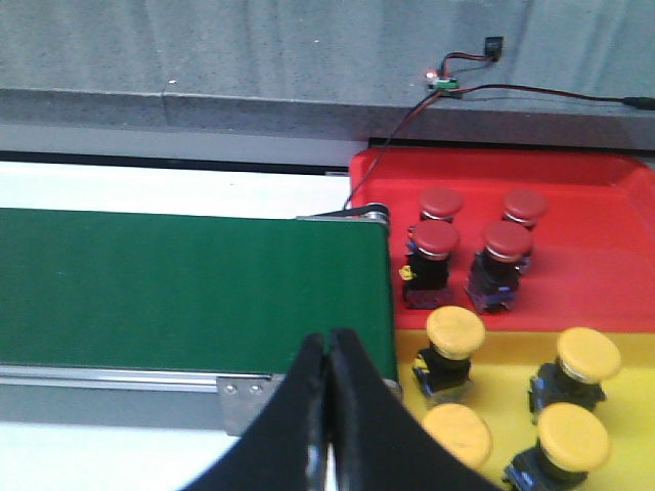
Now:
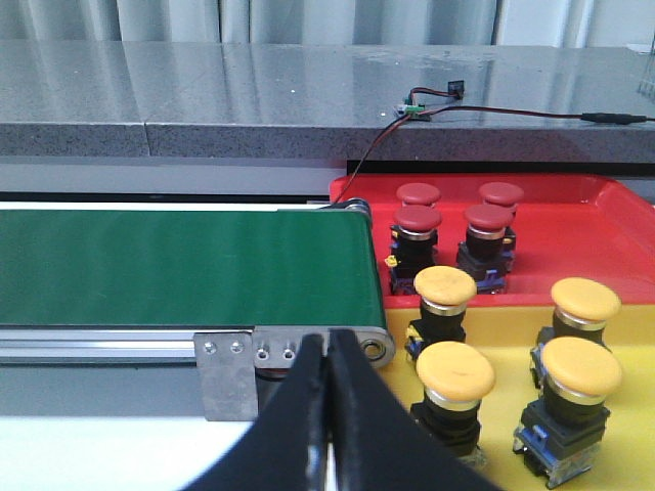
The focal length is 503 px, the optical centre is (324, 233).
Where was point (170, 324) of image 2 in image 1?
[195, 367]
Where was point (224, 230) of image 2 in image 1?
[244, 243]
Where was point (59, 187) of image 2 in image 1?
[79, 148]
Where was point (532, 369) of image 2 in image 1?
[529, 393]
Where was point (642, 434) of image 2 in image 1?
[622, 469]
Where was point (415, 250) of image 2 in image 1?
[430, 266]
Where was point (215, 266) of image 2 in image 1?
[235, 291]
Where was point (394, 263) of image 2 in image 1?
[409, 276]
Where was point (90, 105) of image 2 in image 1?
[104, 62]
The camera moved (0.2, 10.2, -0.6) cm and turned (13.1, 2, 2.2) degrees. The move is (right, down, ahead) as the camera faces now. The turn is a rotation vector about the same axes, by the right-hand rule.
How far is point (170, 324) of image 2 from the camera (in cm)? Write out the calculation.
Same point in image 1: (195, 367)
Lens distortion: small
Without the rotation = (195, 367) rotated by (-13.1, -2, -2.2) degrees = (171, 509)
Parallax in y = 509 − 324 = 185 px
Pixels from centre = 509 − 233 = 276 px
Depth = (focal length × move down − pixels from centre × move ahead) ÷ parallax = (503 × 10.2 − 276 × (-0.6)) ÷ 185 = (5130.6 − (-165.6)) ÷ 185 = 5296.2 ÷ 185 = 28.6 cm
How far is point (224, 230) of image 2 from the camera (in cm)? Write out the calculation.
Same point in image 1: (244, 243)
Lens distortion: small
Without the rotation = (244, 243) rotated by (-13.1, -2, -2.2) degrees = (226, 365)
Parallax in y = 365 − 230 = 135 px
Pixels from centre = 365 − 233 = 132 px
Depth = (focal length × move down − pixels from centre × move ahead) ÷ parallax = (503 × 10.2 − 132 × (-0.6)) ÷ 135 = (5130.6 − (-79.2)) ÷ 135 = 5209.8 ÷ 135 = 38.6 cm
